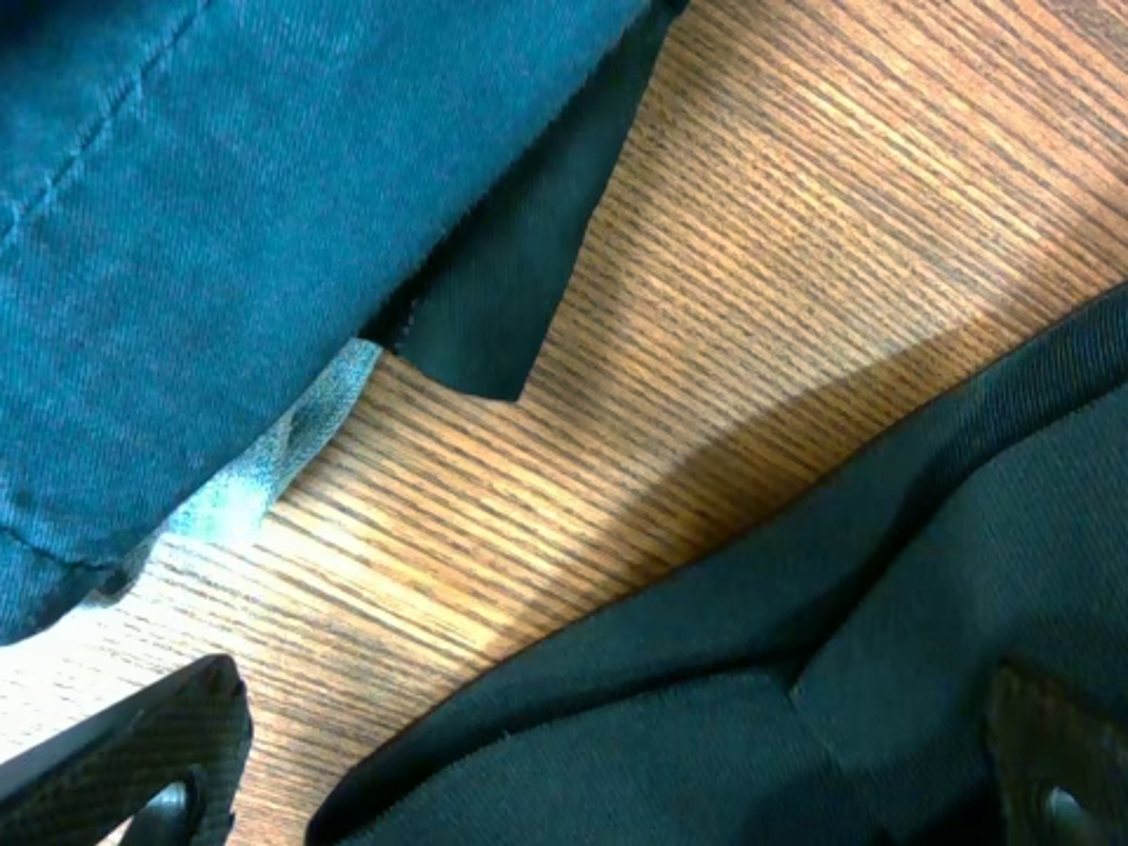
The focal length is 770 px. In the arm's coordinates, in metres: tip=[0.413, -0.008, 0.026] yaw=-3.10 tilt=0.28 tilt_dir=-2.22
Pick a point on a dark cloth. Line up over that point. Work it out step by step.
Dark cloth: pixel (1098, 525)
Spot straight below the gripper: (578, 570)
Error right in the picture ≈ 0.087 m
Error up in the picture ≈ 0.008 m
Picture right, in the arm's axes = (cos(yaw), sin(yaw)) = (cos(-3.10), sin(-3.10)) = (-0.999, -0.042)
Picture up, in the arm's axes = (-sin(yaw), cos(yaw)) = (0.042, -0.999)
Move = error right * picture right + error up * picture up = 0.087 * (-0.999, -0.042) + 0.008 * (0.042, -0.999) = (-0.087, -0.012) m
Goal = tip + move = (0.413, -0.008) + (-0.087, -0.012) = (0.326, -0.020) m
Distance to move = sqrt((-0.087)^2 + (-0.012)^2) = 0.088 m
Lined up before moving (within 0.02 m)? 0.088 >= 0.02, so no
